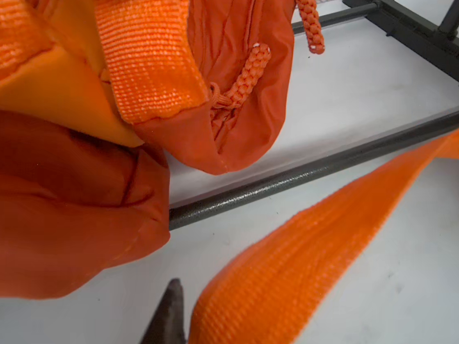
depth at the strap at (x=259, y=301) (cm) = 7.1
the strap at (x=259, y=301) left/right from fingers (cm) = right 1.2
